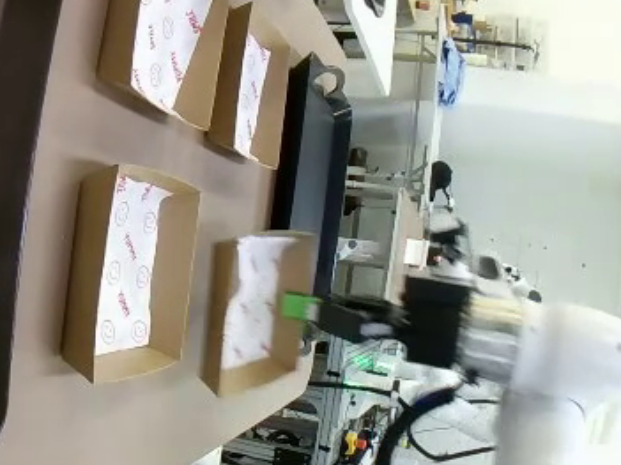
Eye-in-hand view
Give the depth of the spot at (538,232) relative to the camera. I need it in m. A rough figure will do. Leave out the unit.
4.89
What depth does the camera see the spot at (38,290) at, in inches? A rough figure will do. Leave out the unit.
14
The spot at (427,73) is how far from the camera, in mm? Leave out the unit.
3888
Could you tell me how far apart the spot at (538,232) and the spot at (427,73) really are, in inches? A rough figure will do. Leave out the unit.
69
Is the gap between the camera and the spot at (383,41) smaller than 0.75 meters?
No.
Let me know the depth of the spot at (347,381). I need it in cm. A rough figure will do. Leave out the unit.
239
